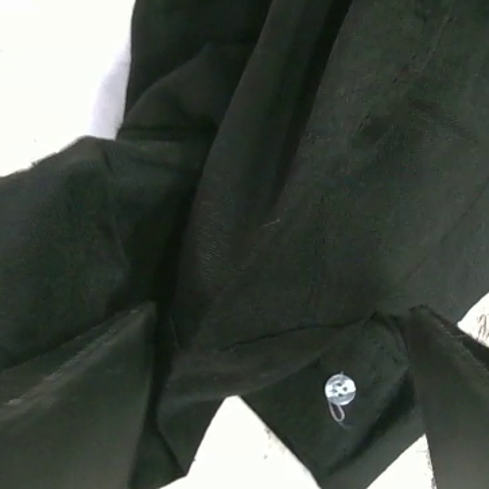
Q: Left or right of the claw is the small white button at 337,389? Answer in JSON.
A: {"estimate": "right"}
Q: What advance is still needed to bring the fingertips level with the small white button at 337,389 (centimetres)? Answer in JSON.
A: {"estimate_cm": 0.8}
